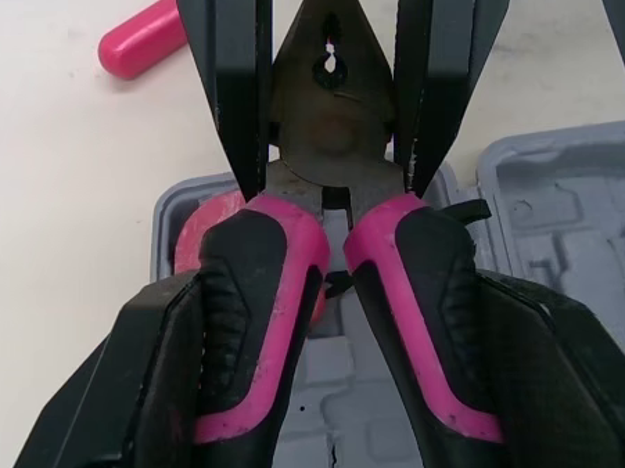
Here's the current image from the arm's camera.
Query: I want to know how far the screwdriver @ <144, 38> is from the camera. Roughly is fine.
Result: Looks like 26 centimeters.
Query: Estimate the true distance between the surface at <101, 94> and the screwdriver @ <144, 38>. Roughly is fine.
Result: About 4 centimeters, straight-line.
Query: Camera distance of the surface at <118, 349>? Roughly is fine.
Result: The depth is 7 centimeters.
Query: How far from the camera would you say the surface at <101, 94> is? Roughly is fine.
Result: It's roughly 27 centimeters from the lens.
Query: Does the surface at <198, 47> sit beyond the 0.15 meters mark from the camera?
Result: no
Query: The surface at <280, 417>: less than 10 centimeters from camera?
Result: yes
